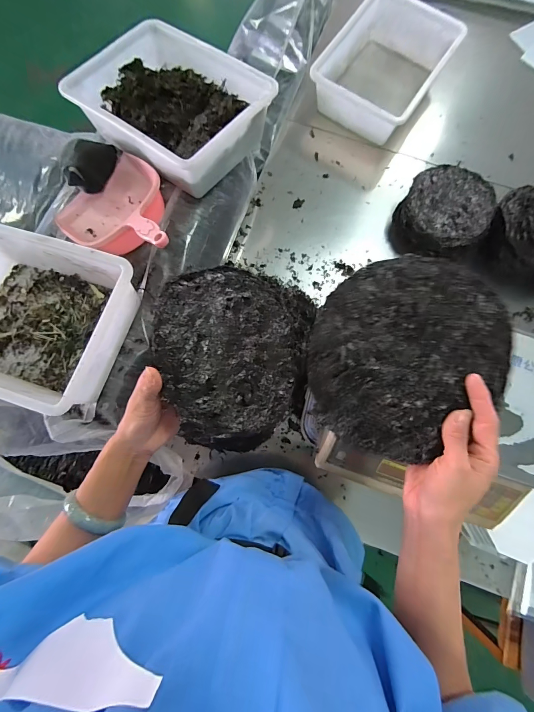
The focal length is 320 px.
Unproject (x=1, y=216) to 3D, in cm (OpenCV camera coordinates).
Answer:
(-77.6, -40.9, 93.6)

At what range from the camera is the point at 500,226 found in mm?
756

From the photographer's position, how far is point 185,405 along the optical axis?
349 millimetres

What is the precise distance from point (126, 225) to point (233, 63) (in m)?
0.408

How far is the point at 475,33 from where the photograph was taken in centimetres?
95.6

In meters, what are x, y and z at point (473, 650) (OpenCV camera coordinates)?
(0.788, 1.126, 1.223)

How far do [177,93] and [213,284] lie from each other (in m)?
0.561

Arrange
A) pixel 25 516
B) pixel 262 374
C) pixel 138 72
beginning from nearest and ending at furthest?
pixel 262 374, pixel 25 516, pixel 138 72

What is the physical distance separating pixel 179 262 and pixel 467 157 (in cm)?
84.3

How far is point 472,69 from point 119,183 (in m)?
1.072

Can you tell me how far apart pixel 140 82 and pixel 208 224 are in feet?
1.053

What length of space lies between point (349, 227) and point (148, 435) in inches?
28.90

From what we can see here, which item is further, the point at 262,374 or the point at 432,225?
the point at 432,225

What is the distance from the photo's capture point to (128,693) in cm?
16.9

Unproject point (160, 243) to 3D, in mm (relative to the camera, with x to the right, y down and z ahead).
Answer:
(-177, -187, 532)

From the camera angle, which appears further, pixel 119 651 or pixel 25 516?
pixel 25 516

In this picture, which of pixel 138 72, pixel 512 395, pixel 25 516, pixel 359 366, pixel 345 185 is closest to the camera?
pixel 359 366

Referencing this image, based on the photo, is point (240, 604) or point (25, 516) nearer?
point (240, 604)

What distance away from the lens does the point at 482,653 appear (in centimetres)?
120.7

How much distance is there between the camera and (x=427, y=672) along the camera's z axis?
9.49 inches

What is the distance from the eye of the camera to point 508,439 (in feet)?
1.593

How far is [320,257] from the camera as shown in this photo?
83.3 centimetres

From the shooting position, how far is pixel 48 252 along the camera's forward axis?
607 millimetres
